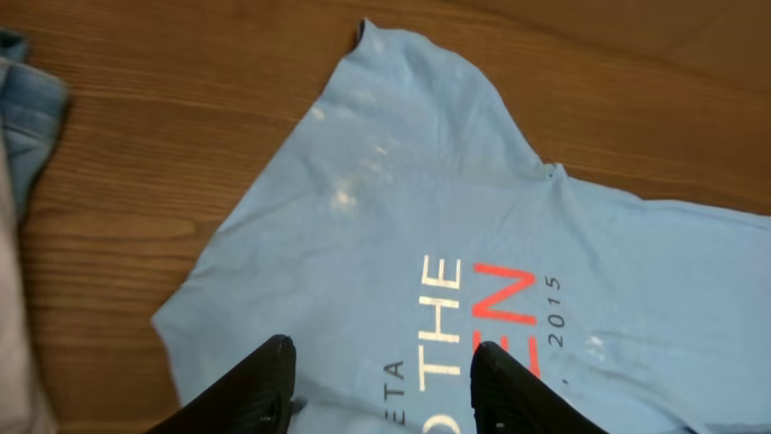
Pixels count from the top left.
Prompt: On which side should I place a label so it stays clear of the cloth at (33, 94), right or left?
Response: Right

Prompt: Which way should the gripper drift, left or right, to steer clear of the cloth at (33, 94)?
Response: Right

